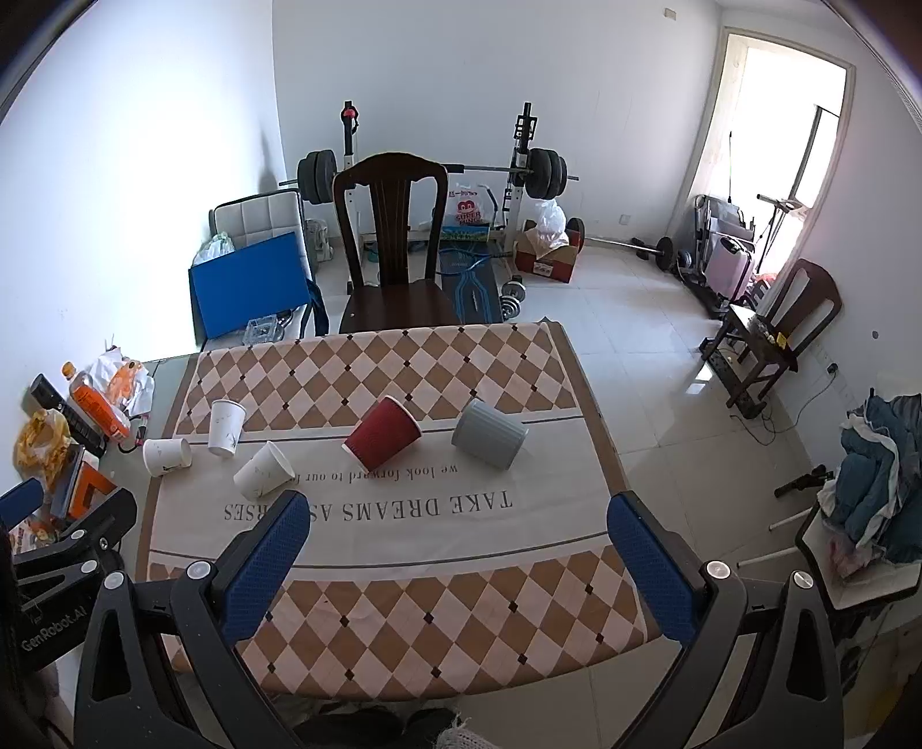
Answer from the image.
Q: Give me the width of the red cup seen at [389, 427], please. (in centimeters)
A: about 7.5 centimeters
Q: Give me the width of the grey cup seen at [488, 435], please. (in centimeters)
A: about 10.3 centimeters
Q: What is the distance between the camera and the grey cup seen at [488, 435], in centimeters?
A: about 54.1 centimeters
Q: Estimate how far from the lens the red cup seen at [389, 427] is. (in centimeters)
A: about 54.1 centimeters
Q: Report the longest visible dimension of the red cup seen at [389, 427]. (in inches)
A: about 4.3 inches
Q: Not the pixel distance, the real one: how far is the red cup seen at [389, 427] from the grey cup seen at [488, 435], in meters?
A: about 0.153 meters
